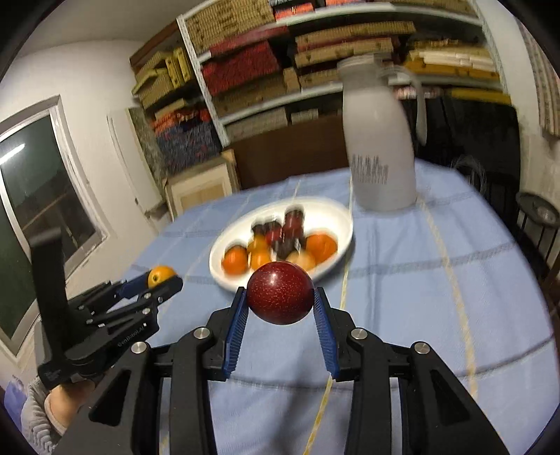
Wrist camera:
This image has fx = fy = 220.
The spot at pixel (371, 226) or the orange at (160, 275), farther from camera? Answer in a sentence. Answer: It's the spot at pixel (371, 226).
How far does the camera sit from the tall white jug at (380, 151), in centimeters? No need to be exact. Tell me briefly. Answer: 32 centimetres or so.
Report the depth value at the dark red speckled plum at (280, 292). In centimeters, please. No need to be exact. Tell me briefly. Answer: Somewhere near 11 centimetres.
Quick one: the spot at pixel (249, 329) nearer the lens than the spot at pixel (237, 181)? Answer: Yes.
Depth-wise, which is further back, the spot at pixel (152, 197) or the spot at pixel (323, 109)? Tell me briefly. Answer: the spot at pixel (152, 197)
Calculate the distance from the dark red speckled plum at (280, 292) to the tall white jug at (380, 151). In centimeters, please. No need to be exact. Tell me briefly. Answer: approx 33 centimetres
